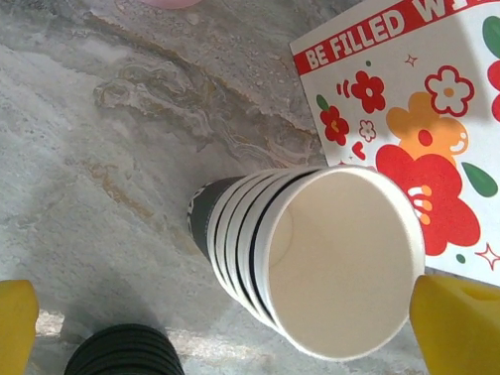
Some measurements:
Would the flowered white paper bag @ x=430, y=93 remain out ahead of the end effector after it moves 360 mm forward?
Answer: No
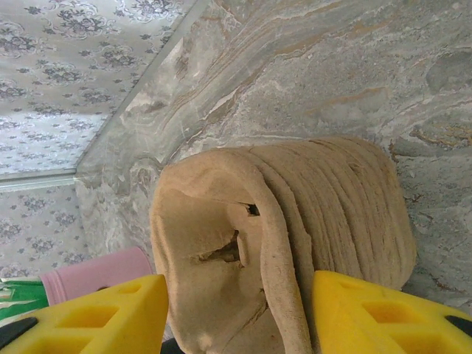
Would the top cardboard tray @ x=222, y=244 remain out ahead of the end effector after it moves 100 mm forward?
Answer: No
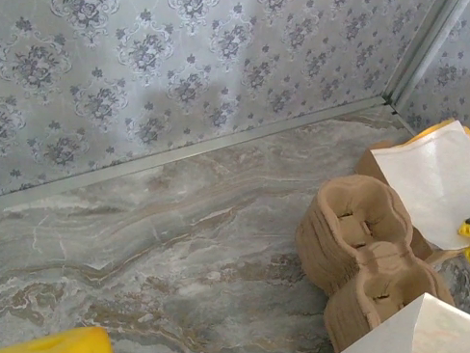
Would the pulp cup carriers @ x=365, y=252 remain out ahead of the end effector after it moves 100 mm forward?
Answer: Yes
